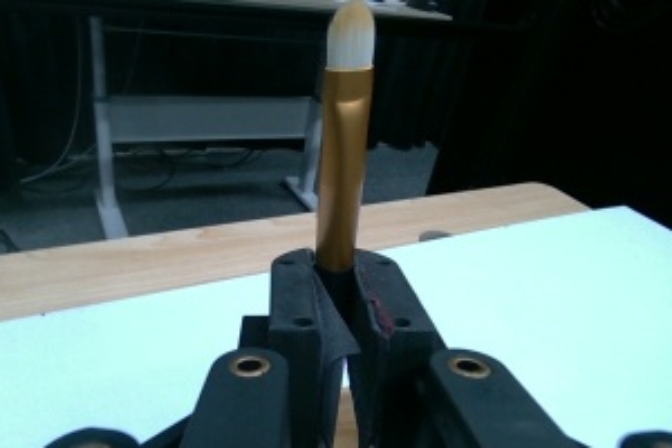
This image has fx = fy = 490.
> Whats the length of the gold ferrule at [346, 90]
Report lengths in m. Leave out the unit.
0.042
